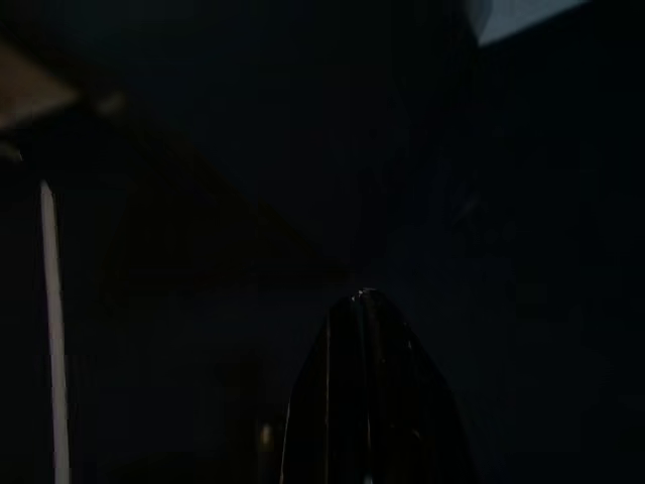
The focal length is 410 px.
<question>Point (363, 319) closer than point (91, 361)? True or false?</question>
<answer>True</answer>
<question>Which of point (363, 330) or point (62, 338) is the shorter distance from the camera?</question>
<answer>Point (363, 330)</answer>
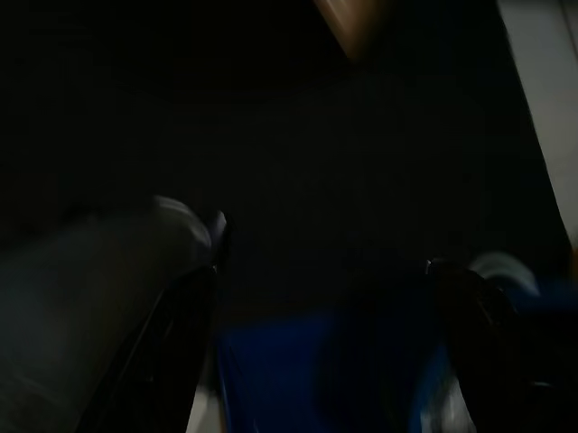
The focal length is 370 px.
<question>Which of point (508, 255) or point (168, 306) is the shorter distance from the camera?</question>
<answer>Point (168, 306)</answer>
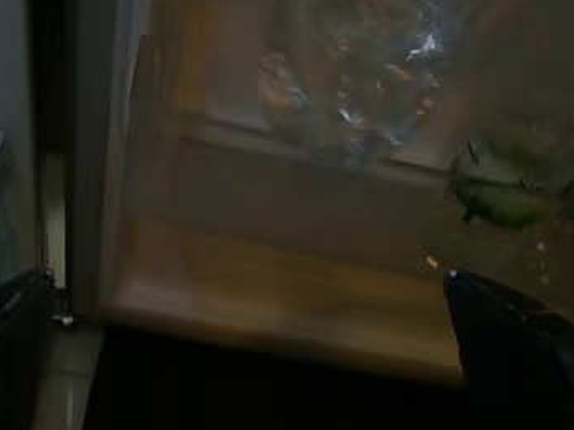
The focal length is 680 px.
<question>Which of point (9, 0) or point (197, 300) is the shorter distance from the camera?</question>
<answer>Point (9, 0)</answer>
